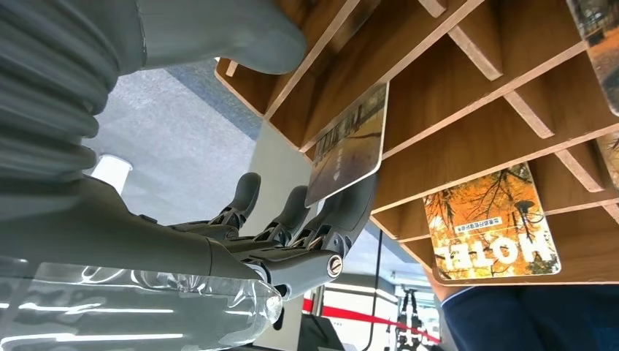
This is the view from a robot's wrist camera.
What is the distance between the camera and the spot at pixel (385,186)? (in inches) 5.8 inches
